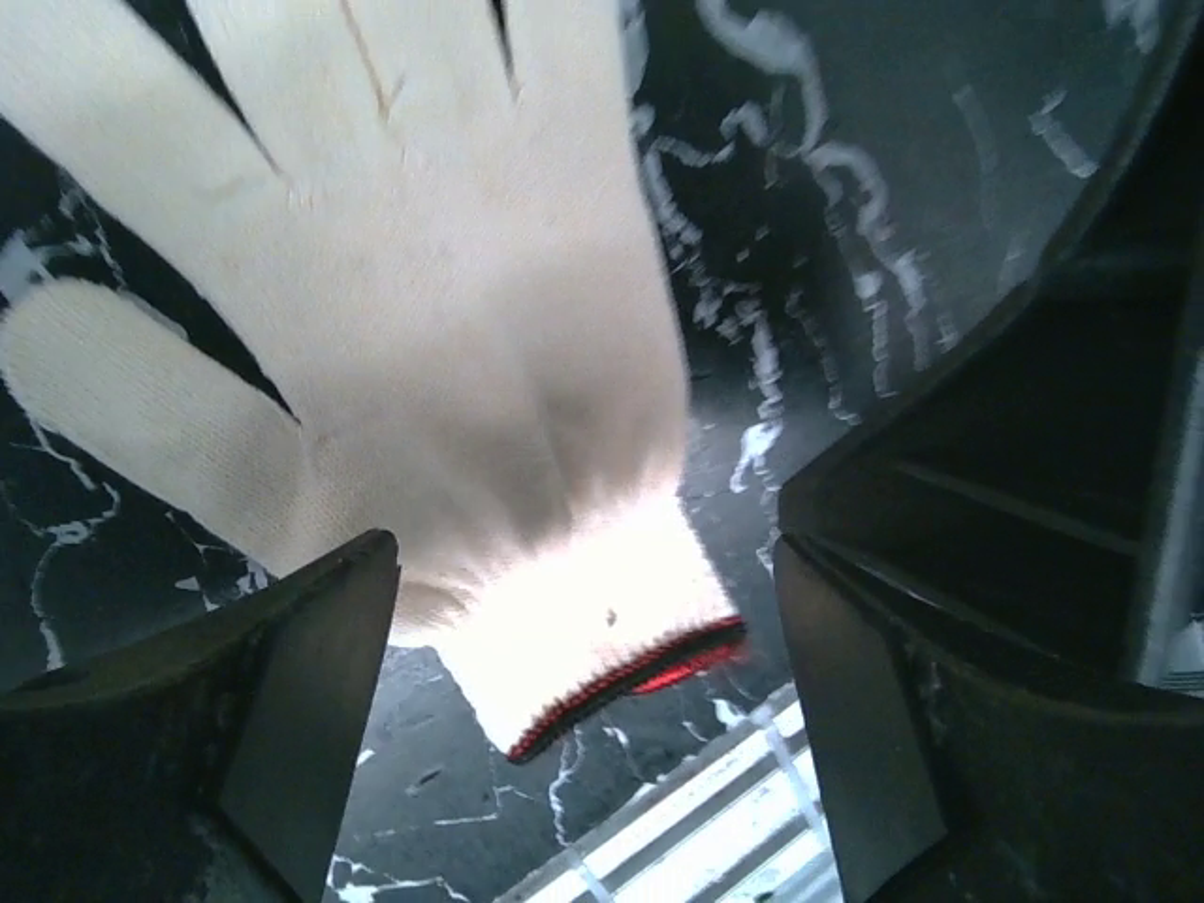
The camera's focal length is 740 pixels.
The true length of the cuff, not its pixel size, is 71 millimetres.
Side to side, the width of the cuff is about 43 millimetres.
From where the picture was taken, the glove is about 168 millimetres away.
